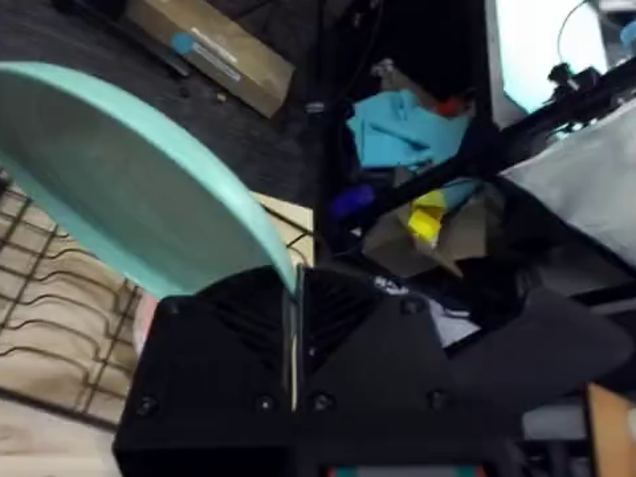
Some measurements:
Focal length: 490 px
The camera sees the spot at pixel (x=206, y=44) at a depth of 1790 millimetres.
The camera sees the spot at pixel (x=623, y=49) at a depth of 2238 millimetres.
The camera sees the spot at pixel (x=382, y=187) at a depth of 1852 millimetres.
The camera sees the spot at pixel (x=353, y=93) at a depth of 2262 millimetres.
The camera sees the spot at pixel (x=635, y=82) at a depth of 1042 millimetres.
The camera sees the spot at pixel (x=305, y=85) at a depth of 2215 millimetres.
